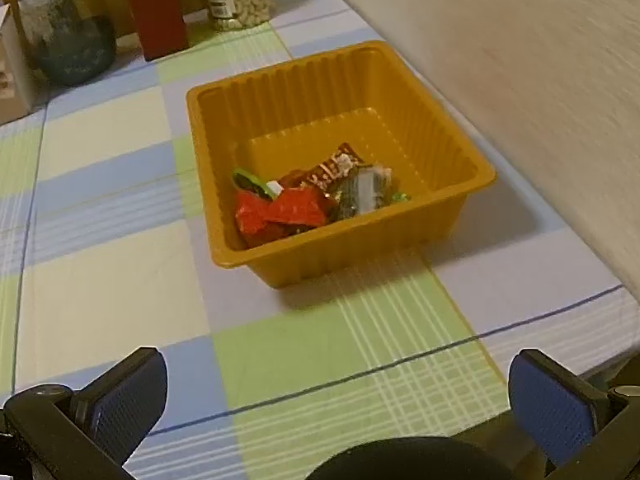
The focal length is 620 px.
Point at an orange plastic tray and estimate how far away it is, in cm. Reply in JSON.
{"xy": [273, 120], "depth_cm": 64.7}
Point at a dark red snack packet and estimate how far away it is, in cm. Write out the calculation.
Location: (300, 206)
Edges: (266, 205), (326, 205)
Span in the image = 326 - 266 = 60 px
True span ≈ 4.6 cm
Distance = focal length × true span / span in the image = 620 × 4.6 / 60 = 47.5 cm
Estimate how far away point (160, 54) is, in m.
0.849
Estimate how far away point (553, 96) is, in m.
0.461
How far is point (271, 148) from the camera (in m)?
0.634
